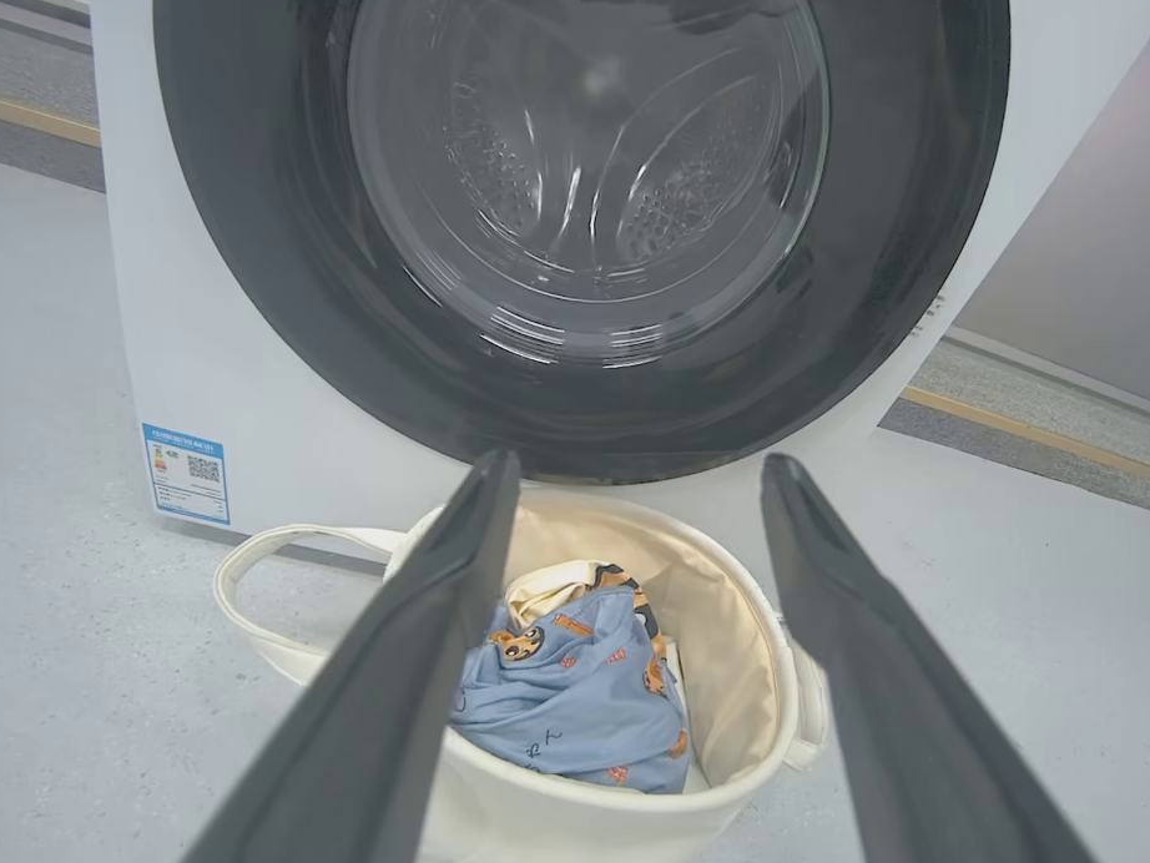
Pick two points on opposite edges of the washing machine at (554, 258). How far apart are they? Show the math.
Real size ≈ 61.7 cm
Endpoints: (115, 258), (995, 258)
Size in pixels = 995 - 115 = 880 px
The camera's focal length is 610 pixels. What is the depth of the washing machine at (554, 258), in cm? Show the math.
Depth = focal length × real size / size in pixels = 610 × 61.7 / 880 = 42.8 cm
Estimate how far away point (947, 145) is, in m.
0.351
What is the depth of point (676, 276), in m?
0.457
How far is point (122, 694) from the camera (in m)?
0.468
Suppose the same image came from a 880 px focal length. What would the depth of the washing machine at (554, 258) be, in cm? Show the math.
Depth = focal length × real size / size in pixels = 880 × 61.7 / 880 = 61.7 cm
